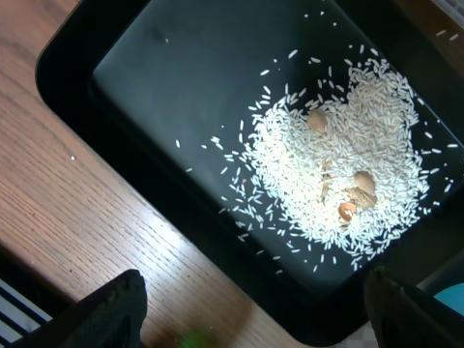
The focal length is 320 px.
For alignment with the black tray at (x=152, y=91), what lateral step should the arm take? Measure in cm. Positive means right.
-7.3

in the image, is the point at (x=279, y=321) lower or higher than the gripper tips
lower

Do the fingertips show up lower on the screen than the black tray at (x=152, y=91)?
yes

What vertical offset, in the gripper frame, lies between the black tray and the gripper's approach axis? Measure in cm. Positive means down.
-2.6

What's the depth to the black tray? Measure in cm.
22.7

